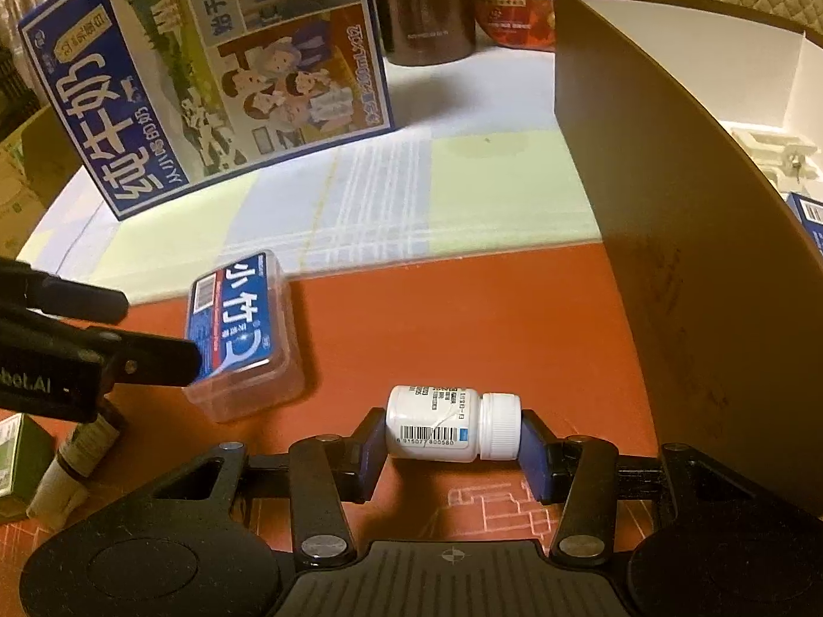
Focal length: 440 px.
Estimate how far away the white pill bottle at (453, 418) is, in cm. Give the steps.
Physical size: about 2.3 cm
Endpoints: (451, 461), (455, 388)
Size in pixels = sqrt((455 - 451)^2 + (461 - 388)^2) = 73 px
Distance = focal length * physical size / size in pixels = 440 * 2.3 / 73 = 13.9 cm
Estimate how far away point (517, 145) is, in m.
0.311
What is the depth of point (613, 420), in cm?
17.4
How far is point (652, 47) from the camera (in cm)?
27.8
